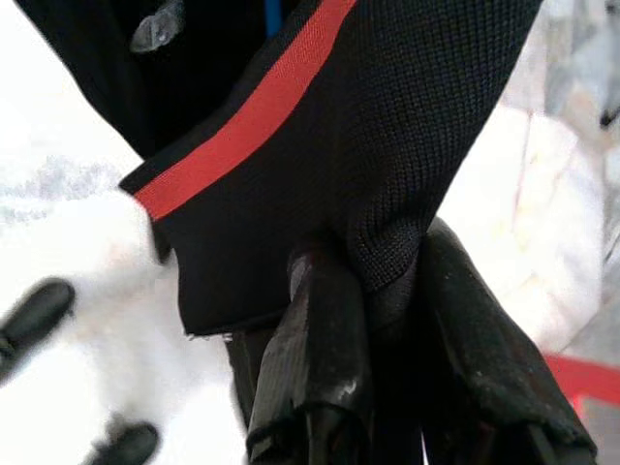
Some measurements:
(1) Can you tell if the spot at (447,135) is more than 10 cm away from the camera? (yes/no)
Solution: no
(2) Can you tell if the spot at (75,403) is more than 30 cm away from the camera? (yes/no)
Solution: yes
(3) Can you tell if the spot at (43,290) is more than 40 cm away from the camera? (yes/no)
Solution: yes
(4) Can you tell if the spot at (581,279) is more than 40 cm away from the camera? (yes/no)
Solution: yes
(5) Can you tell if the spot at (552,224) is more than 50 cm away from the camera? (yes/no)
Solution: yes
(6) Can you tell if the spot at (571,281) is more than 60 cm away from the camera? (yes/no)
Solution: yes
